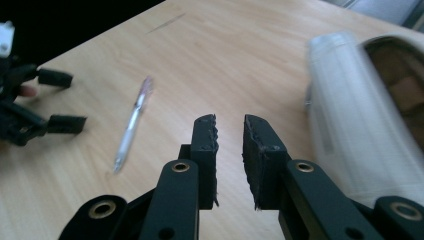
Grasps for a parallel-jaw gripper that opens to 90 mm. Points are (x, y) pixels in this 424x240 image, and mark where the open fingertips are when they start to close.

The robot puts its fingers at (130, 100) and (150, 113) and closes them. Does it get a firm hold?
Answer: Yes

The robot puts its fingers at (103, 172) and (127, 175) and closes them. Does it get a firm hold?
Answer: No

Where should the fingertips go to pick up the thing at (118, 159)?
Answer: [[125, 117], [147, 118]]

